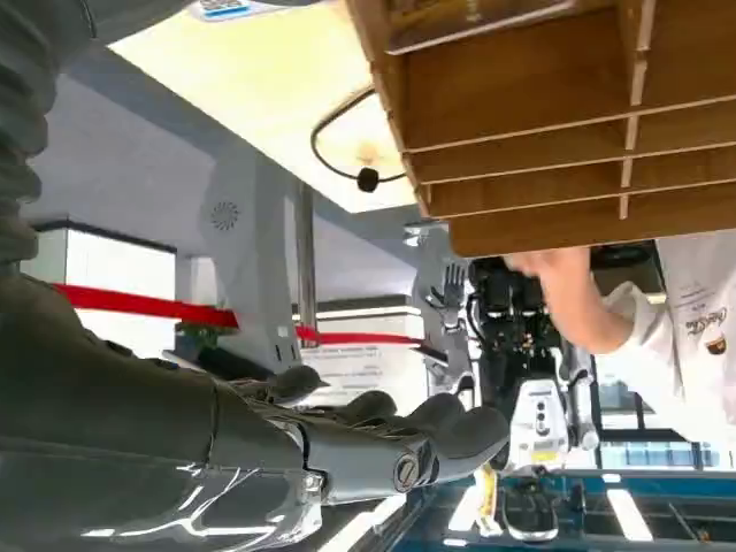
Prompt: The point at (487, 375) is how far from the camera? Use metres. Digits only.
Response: 2.095

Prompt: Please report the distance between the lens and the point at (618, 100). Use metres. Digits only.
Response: 0.207

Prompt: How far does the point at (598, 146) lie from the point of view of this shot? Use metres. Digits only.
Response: 0.228

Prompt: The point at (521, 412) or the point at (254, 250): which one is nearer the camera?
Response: point at (254, 250)

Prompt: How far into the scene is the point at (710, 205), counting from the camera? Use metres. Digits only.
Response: 0.254

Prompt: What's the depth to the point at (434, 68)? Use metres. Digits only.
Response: 0.238

